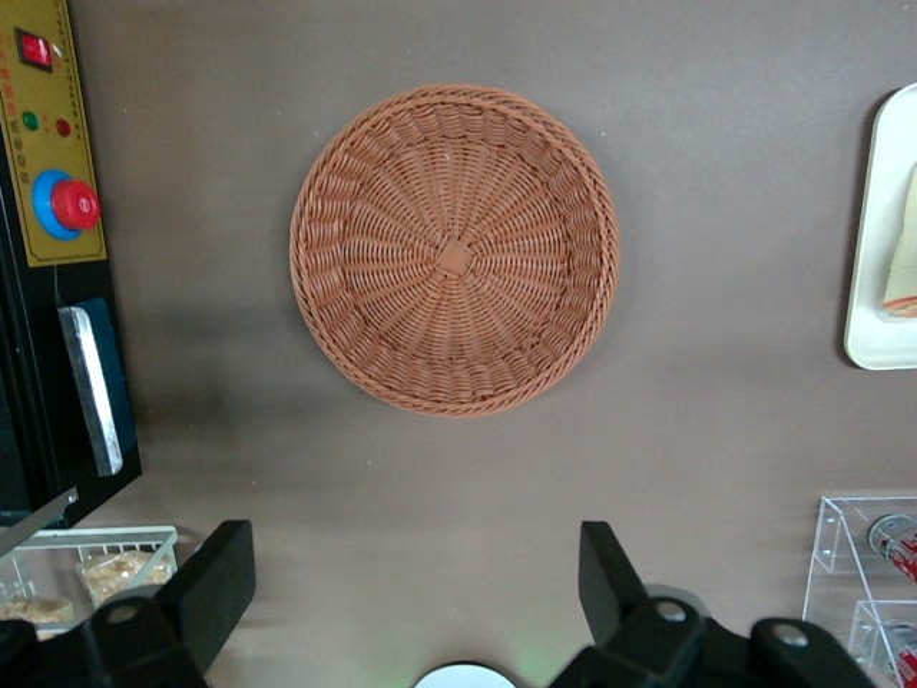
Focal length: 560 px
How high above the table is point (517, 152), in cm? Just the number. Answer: 1.9
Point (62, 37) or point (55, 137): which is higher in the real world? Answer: point (55, 137)
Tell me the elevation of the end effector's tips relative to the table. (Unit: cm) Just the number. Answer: 40.3
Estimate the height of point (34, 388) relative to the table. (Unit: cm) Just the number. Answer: 14.5
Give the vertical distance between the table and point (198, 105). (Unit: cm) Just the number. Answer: 0.0
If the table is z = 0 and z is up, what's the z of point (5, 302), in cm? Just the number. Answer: 14.8
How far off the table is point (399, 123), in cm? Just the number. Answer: 3.3
